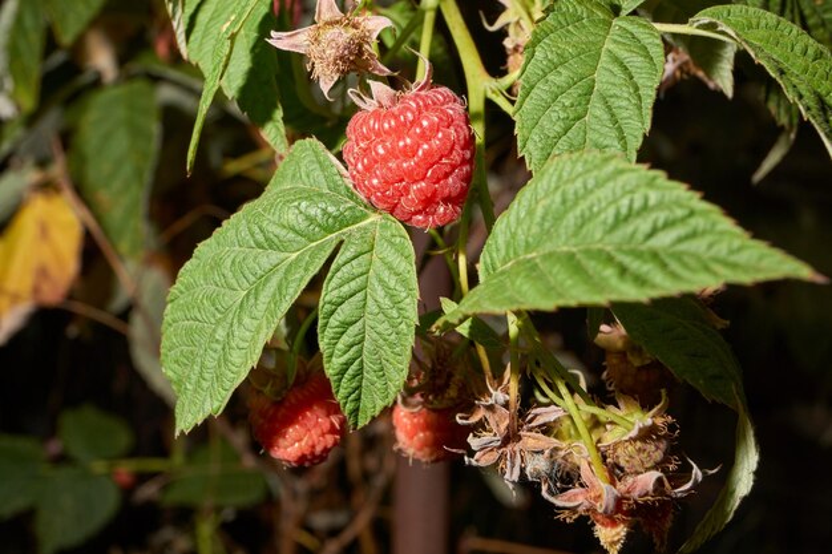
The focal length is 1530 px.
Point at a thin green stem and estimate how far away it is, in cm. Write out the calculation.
Position in the image: (513, 371)
Endpoints: (513, 314), (513, 437)
Span in the image = 437 - 314 = 123 px
True span ≈ 1.9 cm
Distance from the camera = focal length * true span / span in the image = 1530 * 1.9 / 123 = 23.6 cm
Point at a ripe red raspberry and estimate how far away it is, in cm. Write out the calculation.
Position in the image: (412, 153)
Endpoints: (384, 85), (439, 225)
Span in the image = sqrt((439 - 384)^2 + (225 - 85)^2) = 150 px
True span ≈ 2.3 cm
Distance from the camera = focal length * true span / span in the image = 1530 * 2.3 / 150 = 23.5 cm
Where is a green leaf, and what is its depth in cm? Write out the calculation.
Position in the image: (613, 241)
Endpoints: (485, 246), (810, 267)
Span in the image = sqrt((810 - 485)^2 + (267 - 246)^2) = 326 px
True span ≈ 4.3 cm
Distance from the camera = focal length * true span / span in the image = 1530 * 4.3 / 326 = 20.2 cm
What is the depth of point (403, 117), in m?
0.239
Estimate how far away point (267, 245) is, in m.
0.245
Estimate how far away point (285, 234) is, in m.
0.244
